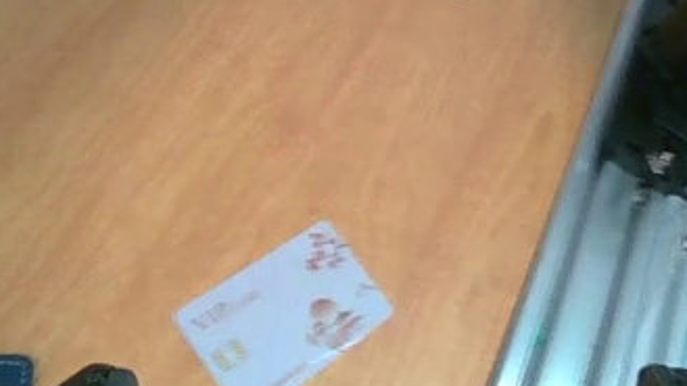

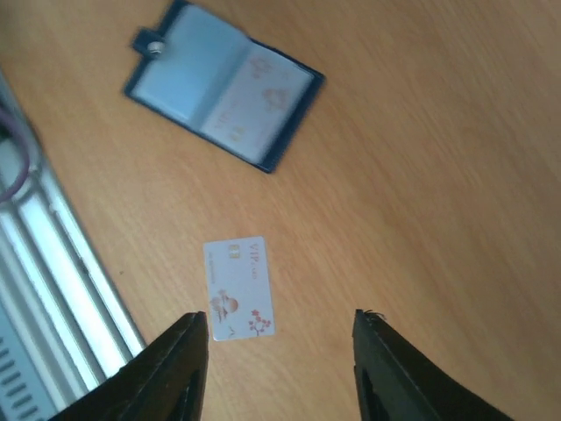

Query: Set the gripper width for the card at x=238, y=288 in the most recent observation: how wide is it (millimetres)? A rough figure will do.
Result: 53 millimetres
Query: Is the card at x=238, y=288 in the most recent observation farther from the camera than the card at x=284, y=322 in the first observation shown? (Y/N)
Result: N
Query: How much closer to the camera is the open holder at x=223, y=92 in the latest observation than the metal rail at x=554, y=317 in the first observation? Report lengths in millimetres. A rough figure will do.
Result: 94 millimetres
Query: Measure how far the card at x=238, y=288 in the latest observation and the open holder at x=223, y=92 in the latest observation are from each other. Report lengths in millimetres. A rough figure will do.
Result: 172 millimetres
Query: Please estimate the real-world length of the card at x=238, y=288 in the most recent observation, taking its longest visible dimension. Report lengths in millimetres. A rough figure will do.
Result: 85 millimetres
